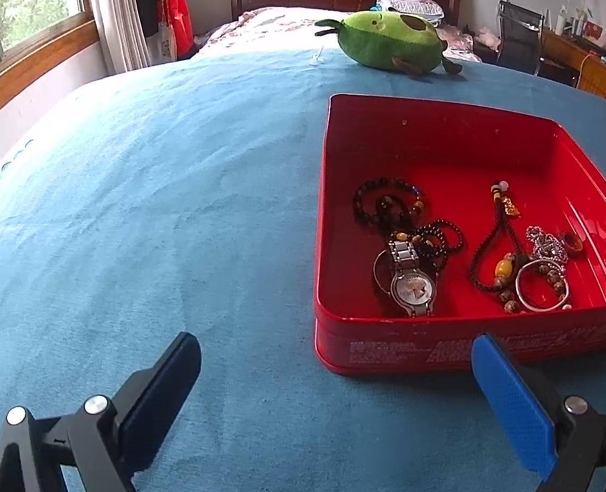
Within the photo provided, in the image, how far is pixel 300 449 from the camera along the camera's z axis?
0.522 feet

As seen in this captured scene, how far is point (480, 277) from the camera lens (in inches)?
8.87

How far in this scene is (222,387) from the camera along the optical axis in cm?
18.4

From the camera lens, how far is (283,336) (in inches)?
8.10

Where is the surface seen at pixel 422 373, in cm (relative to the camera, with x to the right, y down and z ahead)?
(7.2, 7.8, 18.4)

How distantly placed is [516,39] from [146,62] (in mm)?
2459

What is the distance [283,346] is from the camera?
201 mm

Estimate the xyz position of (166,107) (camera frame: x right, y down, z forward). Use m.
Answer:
(-0.213, -0.209, 0.448)

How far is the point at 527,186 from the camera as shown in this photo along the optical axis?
11.54 inches

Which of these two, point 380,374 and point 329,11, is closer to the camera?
point 380,374

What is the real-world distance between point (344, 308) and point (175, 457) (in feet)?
0.476

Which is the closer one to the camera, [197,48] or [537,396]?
[537,396]

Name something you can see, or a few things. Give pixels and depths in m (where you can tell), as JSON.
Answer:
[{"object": "silver bangle", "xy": [541, 287]}, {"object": "silver watch", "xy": [412, 287], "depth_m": 0.203}, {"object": "blue cloth", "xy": [145, 214], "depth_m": 0.289}, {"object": "green avocado plush", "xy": [392, 38], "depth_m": 0.446}, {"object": "gold charm", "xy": [512, 206], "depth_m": 0.268}, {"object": "brown ring", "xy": [574, 245]}]

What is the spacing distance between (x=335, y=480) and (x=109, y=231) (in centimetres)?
27.6

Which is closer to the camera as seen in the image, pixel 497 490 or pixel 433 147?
pixel 497 490

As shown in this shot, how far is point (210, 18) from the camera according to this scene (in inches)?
86.15

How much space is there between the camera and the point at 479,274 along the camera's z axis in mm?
227

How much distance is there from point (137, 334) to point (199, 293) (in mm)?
55
